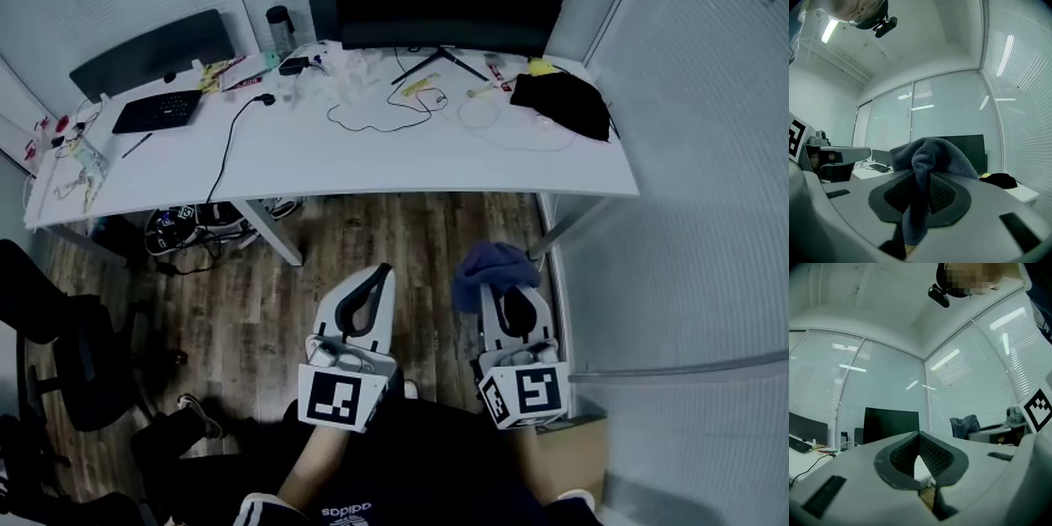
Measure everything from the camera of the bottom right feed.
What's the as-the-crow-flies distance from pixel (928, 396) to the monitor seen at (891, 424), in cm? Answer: 83.8 cm
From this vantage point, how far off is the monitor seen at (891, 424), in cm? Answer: 74.7 cm
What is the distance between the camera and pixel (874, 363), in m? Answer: 1.015 m
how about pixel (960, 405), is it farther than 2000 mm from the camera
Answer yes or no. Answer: no
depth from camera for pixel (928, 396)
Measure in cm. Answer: 140.2 cm
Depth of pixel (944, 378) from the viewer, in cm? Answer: 117.1 cm
